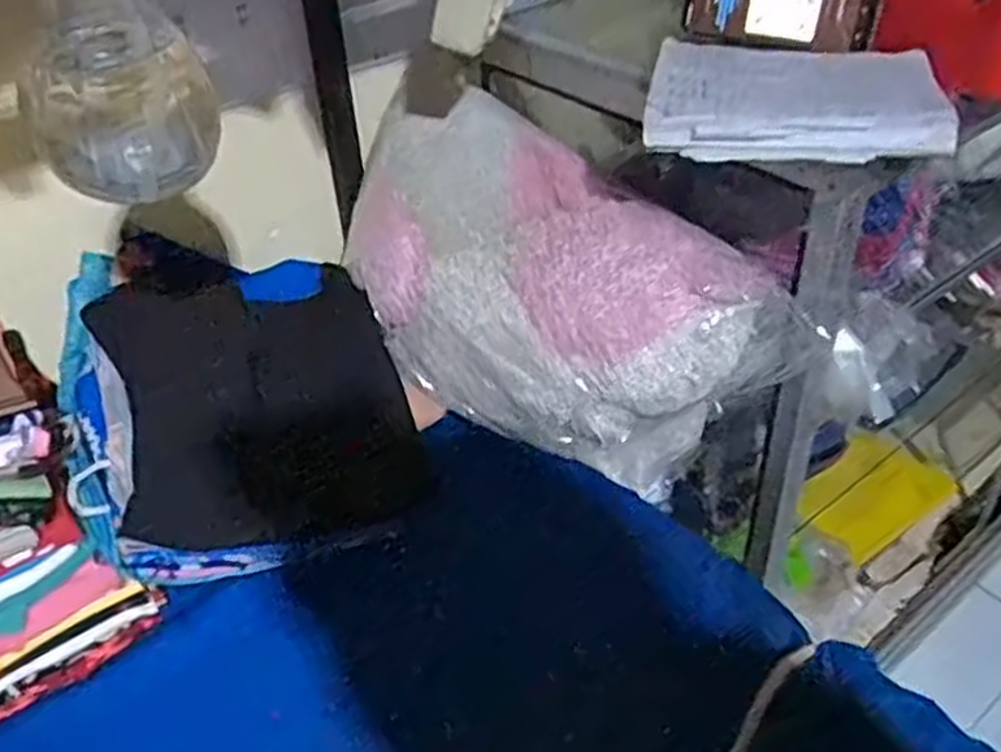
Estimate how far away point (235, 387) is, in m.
0.728
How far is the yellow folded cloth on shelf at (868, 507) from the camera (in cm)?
142.0
